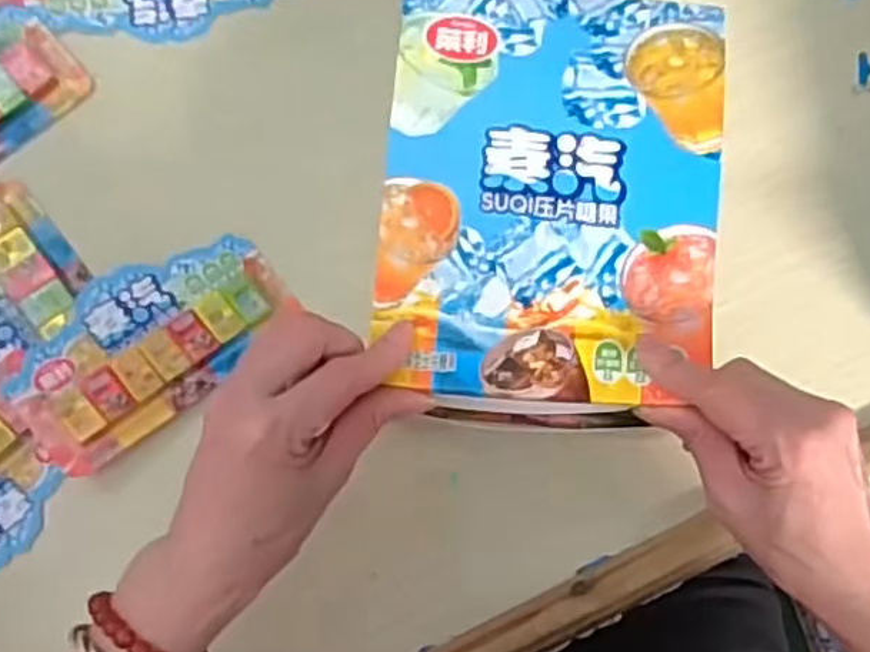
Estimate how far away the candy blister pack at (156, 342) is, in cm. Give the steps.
Opposite edges: (24, 434), (258, 251)
Real span ≈ 15.5 cm
Span in pixels = √((258 − 24)² + (434 − 251)²) = 297 px
Focal length ≈ 860 px
Depth = focal length × real span ÷ span in pixels = 860 × 15.5 ÷ 297 = 44.9 cm
